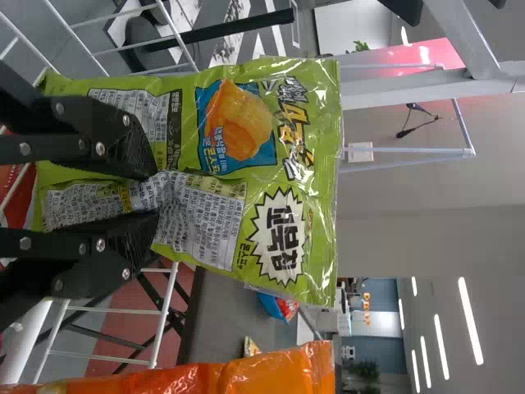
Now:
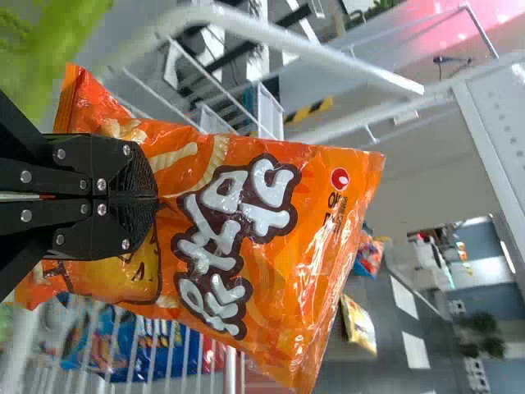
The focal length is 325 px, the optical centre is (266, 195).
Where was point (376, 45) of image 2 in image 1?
[347, 77]
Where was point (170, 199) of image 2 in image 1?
moved
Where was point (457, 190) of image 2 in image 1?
[391, 245]
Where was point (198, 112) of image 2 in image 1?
hidden
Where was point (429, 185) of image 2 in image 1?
[366, 234]
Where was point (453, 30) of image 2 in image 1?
hidden
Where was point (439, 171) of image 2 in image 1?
[380, 222]
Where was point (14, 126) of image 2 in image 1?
on the gripper
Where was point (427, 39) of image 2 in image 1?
hidden
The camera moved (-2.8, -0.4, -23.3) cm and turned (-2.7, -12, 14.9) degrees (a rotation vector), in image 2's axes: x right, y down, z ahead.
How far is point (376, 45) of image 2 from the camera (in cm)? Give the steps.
In image 1: (347, 77)
Lens distortion: small
Without the rotation = (347, 77) rotated by (2.7, 12, -14.9) degrees = (387, 23)
Shift in y = 23 − 45 = -22 px
Pixels from centre = 23 − 195 = -172 px
Depth = (focal length × move down − pixels from centre × move ahead) / shift = (325 × (-0.4) − (-172) × (-23.3)) / (-22) = (-130 − 4007.6) / (-22) = -4137.6 / (-22) = 188.1 cm
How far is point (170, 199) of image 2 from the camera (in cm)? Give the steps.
In image 1: it moved, so can't triangulate
Depth by eye ≈ 16.6 cm
